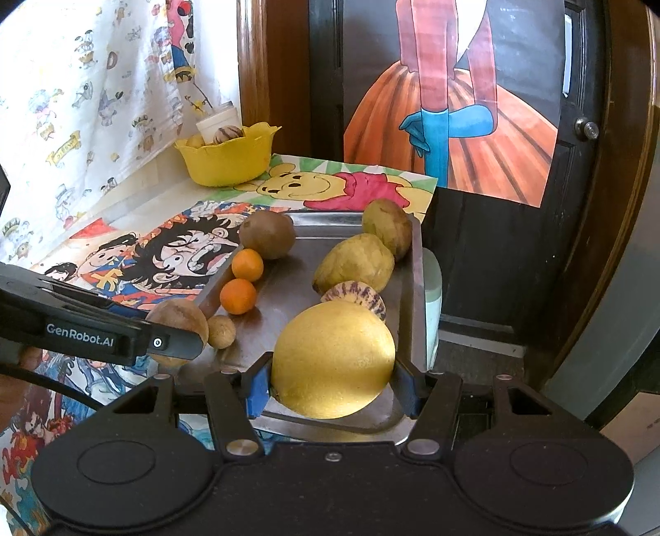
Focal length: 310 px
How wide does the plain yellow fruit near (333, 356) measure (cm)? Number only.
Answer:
4.9
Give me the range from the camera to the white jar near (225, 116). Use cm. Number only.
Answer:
47.5
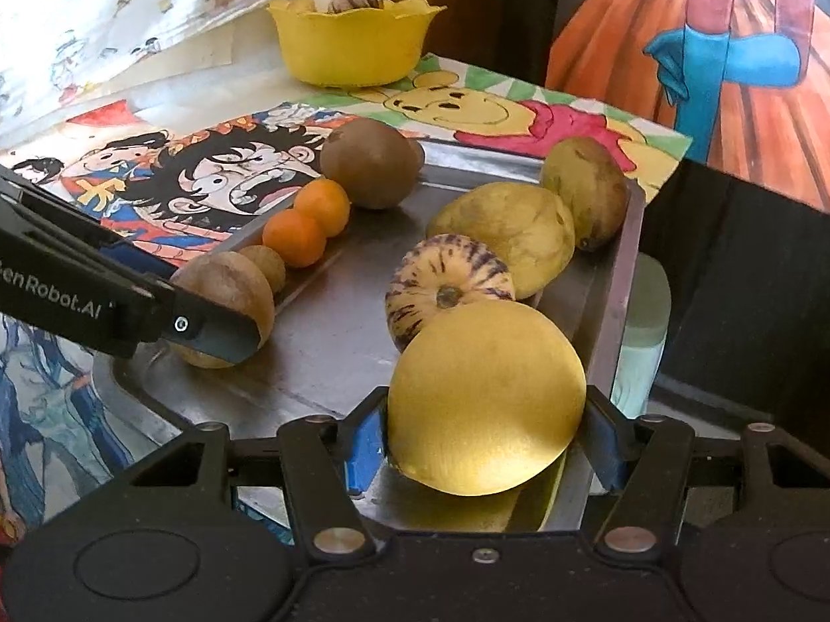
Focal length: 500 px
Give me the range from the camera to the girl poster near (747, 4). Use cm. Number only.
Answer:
59.4
